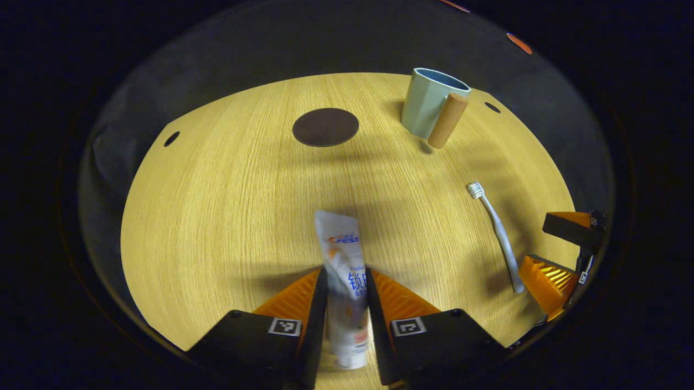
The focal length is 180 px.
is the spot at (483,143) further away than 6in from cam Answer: Yes
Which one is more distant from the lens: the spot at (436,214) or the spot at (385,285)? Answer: That's the spot at (436,214).
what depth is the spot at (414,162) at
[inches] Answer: About 8.5in from the camera.
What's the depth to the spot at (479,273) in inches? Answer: It's about 5.9in away.
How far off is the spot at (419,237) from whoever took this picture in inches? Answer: Roughly 6.8in.
